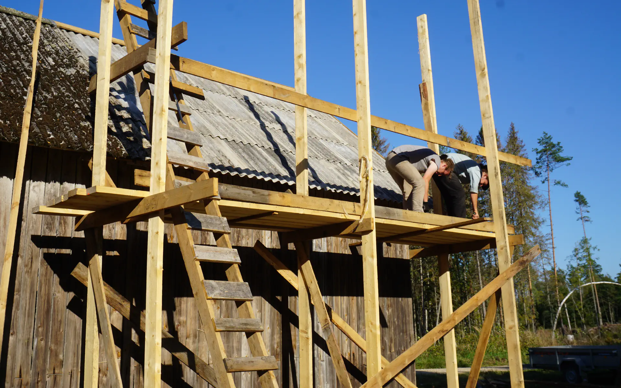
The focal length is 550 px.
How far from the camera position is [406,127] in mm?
7211

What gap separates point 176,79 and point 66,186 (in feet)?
6.12

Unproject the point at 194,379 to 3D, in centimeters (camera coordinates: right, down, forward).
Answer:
(-145, 233, 689)

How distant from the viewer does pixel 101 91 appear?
5570mm

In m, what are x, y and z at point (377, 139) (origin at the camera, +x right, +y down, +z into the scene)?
(5.17, -4.25, 42.47)

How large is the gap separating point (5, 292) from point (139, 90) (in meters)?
2.56

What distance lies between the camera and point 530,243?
3888cm

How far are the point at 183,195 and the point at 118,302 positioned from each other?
6.26ft

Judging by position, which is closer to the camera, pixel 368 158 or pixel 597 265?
pixel 368 158

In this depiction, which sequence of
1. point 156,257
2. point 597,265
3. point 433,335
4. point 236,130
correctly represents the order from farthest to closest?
point 597,265, point 236,130, point 433,335, point 156,257

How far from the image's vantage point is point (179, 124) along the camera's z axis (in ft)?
21.9

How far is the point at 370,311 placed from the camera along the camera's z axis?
581 centimetres

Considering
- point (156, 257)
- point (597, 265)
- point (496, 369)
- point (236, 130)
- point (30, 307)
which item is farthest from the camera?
point (597, 265)

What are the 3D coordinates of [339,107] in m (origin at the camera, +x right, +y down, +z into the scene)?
(0.34, -1.00, 6.32)

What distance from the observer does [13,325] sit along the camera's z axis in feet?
18.8

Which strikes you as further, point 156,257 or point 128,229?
point 128,229

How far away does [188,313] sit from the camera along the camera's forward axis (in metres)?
6.99

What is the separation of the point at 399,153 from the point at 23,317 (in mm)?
5386

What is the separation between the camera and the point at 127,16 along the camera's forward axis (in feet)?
22.9

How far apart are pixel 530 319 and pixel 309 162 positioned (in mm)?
35986

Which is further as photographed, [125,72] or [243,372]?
[243,372]

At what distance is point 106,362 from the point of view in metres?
5.84

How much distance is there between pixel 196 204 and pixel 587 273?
6376cm
